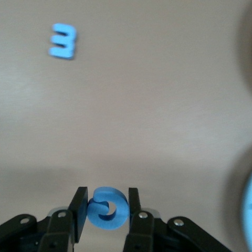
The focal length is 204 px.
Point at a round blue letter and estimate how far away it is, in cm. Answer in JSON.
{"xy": [106, 209], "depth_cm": 14.9}
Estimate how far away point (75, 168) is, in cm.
23.0
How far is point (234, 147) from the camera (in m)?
0.25
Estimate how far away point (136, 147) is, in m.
0.24
